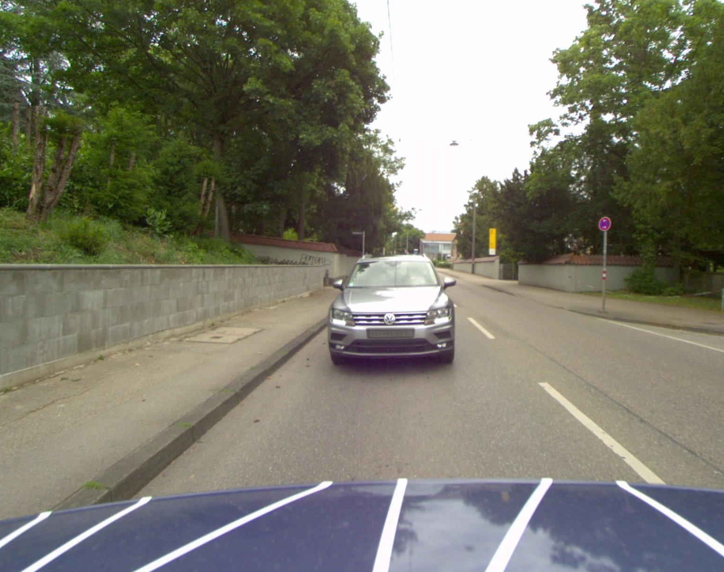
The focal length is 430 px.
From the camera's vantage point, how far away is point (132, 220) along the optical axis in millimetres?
10718

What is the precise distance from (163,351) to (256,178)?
11.6 meters

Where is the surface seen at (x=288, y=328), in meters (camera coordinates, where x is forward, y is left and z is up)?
(9.86, 1.56, -0.93)

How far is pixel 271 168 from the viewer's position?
59.2ft

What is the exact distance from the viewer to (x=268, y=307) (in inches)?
506

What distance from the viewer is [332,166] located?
1749 centimetres

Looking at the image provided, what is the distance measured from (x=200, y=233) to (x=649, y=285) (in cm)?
1998

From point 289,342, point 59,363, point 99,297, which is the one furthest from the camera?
point 289,342

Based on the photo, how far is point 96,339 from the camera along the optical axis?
586cm

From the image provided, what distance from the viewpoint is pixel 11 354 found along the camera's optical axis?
4.67m

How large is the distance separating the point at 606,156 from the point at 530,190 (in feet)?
17.3

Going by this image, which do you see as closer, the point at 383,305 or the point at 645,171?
the point at 383,305

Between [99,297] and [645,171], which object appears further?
[645,171]

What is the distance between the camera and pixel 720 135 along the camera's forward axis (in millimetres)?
12198

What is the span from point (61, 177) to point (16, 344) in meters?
4.79

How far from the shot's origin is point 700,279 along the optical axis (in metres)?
19.6

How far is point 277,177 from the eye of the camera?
18.5 meters

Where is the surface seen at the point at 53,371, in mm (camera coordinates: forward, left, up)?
(5203, 3394, -937)

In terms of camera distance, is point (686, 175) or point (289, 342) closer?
point (289, 342)

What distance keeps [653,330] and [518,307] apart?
5.03 m

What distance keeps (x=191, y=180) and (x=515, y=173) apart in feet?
65.8

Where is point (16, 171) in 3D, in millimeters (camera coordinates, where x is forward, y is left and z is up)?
(8841, 6563, 2232)

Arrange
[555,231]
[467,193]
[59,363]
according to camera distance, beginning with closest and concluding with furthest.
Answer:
1. [59,363]
2. [555,231]
3. [467,193]
